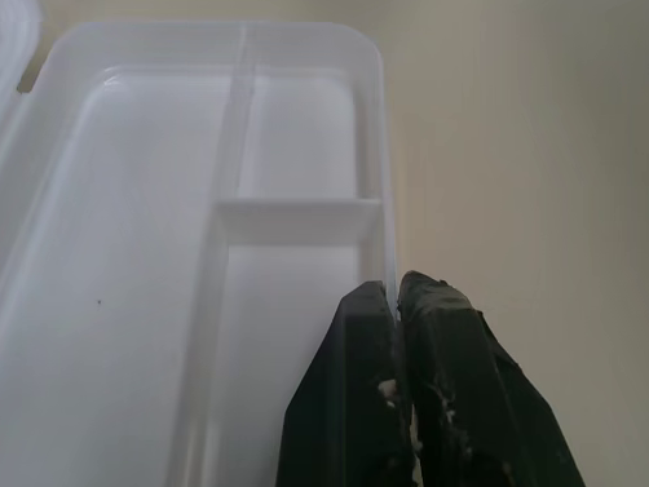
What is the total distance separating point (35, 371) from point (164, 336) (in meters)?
0.03

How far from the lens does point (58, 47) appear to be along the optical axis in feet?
0.48

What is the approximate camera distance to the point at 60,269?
0.415 ft

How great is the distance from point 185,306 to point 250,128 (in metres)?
0.06

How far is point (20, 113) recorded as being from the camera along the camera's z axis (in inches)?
5.36

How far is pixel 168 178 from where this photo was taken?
0.14m

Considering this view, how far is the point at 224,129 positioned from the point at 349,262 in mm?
57

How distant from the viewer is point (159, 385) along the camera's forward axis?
11.0cm

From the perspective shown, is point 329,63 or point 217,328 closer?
point 217,328

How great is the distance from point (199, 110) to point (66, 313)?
0.229 ft

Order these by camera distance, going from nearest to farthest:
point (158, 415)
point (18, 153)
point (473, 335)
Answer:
point (473, 335)
point (158, 415)
point (18, 153)

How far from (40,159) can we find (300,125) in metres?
0.07

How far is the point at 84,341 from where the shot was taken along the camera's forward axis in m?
0.12

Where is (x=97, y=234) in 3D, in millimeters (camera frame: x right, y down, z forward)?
(-57, -2, 132)

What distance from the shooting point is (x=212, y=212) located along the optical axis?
0.426 feet

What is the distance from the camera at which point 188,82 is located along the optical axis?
0.16 m

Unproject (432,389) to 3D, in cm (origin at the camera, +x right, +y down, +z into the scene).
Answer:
(1.4, 1.9, 6.6)

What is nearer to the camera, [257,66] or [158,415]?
[158,415]

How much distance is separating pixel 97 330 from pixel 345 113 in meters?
0.09

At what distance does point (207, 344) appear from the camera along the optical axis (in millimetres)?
114

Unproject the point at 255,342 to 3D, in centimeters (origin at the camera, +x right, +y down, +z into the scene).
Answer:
(-1.5, 2.2, 11.4)

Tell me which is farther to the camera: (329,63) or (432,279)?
(329,63)

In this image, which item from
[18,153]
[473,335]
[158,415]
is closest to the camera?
[473,335]
